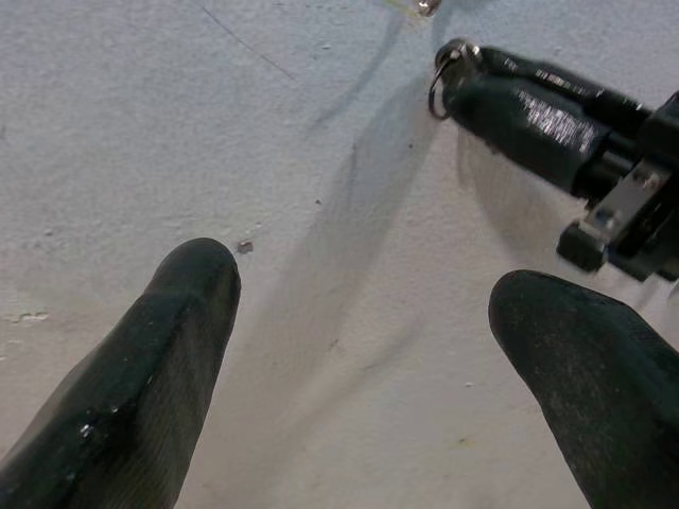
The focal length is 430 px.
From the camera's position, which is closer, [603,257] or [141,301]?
[141,301]

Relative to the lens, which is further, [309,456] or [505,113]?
[309,456]

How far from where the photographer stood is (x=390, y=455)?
29.9 cm

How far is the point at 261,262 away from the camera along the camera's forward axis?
21.3 centimetres

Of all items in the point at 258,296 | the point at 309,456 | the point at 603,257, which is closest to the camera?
the point at 603,257

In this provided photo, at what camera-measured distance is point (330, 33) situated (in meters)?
0.170

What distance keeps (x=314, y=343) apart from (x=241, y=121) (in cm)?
12.5

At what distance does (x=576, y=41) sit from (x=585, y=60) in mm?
10

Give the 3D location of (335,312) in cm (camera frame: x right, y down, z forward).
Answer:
(-0.3, 3.2, 23.5)

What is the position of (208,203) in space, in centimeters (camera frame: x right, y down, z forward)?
(-5.9, -2.3, 19.4)

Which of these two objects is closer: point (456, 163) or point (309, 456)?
point (456, 163)

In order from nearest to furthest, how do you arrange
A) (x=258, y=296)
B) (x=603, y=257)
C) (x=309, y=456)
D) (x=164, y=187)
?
(x=603, y=257) < (x=164, y=187) < (x=258, y=296) < (x=309, y=456)

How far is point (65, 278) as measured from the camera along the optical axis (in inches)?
7.75

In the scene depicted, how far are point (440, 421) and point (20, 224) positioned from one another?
263mm

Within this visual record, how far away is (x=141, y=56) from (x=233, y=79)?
0.034 metres

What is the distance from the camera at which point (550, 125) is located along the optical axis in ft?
0.468

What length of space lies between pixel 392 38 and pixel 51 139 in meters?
0.141

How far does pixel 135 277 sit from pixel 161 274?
13.3cm

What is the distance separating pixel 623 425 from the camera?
0.210ft

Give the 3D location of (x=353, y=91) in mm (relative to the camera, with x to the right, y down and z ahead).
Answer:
(6, -69, 182)

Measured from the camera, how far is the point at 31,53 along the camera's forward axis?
0.512ft

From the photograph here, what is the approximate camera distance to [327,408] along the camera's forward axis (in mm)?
268

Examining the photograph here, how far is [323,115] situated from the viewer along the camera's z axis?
18.5 centimetres
